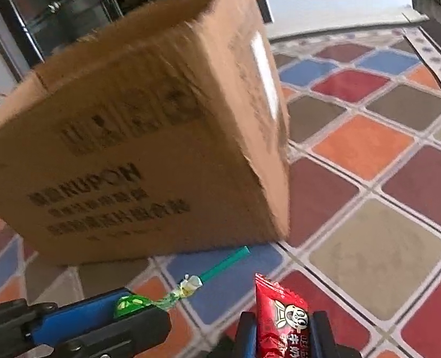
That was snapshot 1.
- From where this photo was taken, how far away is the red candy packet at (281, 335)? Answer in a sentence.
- Along the camera's viewing axis, the red candy packet at (281, 335) is 10 cm out.
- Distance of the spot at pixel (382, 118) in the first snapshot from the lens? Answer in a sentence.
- The distance between the camera and the spot at pixel (382, 118) in the first snapshot comes out to 27 cm.
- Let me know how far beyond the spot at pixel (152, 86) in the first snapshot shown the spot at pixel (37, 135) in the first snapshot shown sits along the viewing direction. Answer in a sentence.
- Depth-wise, the spot at pixel (37, 135) in the first snapshot shown exceeds the spot at pixel (152, 86) in the first snapshot shown by 3 cm.
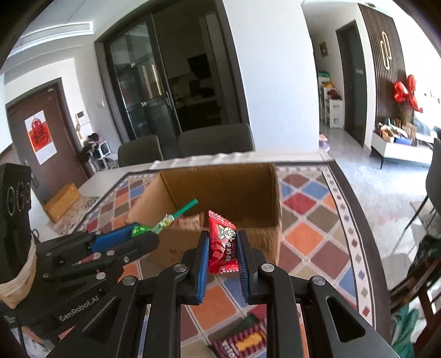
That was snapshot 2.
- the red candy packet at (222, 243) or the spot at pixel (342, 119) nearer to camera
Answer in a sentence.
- Checking the red candy packet at (222, 243) against the spot at pixel (342, 119), the one with less depth is the red candy packet at (222, 243).
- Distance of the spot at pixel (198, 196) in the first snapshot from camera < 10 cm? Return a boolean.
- false
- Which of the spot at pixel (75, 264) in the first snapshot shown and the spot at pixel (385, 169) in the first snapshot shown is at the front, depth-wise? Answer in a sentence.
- Between the spot at pixel (75, 264) in the first snapshot shown and the spot at pixel (385, 169) in the first snapshot shown, the one that comes first in depth is the spot at pixel (385, 169) in the first snapshot shown.
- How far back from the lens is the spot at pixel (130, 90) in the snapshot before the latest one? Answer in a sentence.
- The camera is separated from the spot at pixel (130, 90) in the snapshot before the latest one by 14 cm.
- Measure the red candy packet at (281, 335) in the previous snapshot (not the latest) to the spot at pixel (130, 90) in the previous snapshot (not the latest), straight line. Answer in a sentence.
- The actual distance between the red candy packet at (281, 335) in the previous snapshot (not the latest) and the spot at pixel (130, 90) in the previous snapshot (not the latest) is close to 12 cm.
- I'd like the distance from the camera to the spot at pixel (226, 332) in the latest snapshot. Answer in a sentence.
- The spot at pixel (226, 332) in the latest snapshot appears at a camera distance of 20 cm.
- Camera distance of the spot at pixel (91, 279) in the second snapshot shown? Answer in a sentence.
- The distance between the camera and the spot at pixel (91, 279) in the second snapshot shown comes out to 7 cm.
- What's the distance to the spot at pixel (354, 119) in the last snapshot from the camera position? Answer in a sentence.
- The spot at pixel (354, 119) in the last snapshot has a depth from the camera of 228 cm.
